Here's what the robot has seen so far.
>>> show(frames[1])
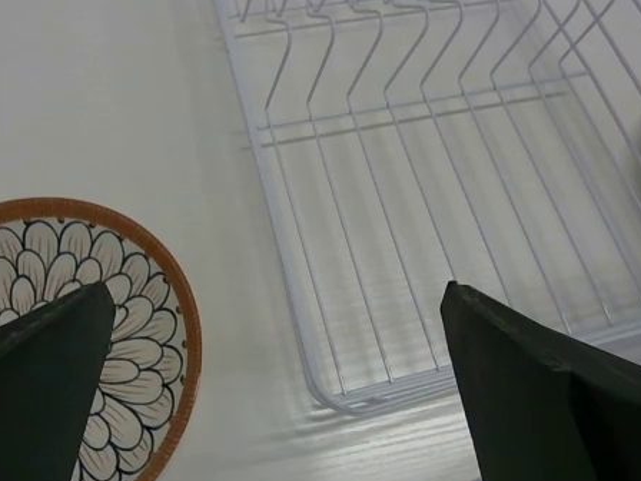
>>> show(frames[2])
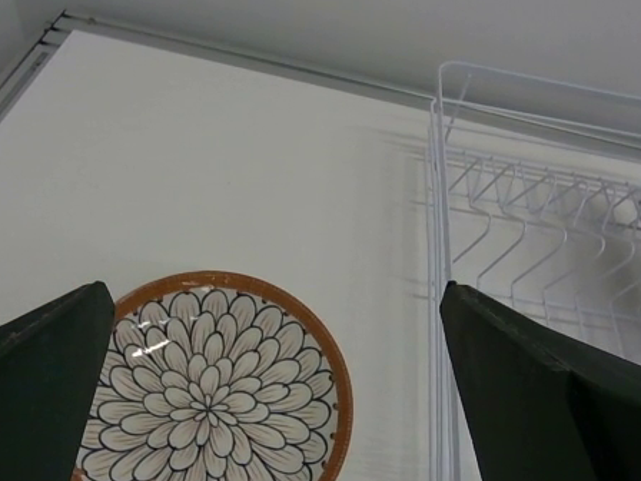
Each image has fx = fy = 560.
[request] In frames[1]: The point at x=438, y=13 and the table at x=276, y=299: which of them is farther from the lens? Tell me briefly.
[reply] Looks like the point at x=438, y=13.
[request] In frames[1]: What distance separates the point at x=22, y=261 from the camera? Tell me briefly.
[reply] Roughly 353 mm from the viewpoint.
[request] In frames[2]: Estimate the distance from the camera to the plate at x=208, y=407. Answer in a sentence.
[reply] The plate at x=208, y=407 sits about 410 mm away.
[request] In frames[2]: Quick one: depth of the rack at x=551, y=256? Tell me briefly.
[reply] Estimated at 561 mm.
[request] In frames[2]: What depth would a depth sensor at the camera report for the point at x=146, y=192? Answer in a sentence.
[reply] It's roughly 528 mm from the lens.
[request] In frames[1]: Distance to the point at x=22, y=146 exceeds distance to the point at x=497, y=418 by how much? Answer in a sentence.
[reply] The gap is 290 mm.
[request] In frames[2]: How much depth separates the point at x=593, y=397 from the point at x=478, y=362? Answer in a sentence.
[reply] The gap is 46 mm.
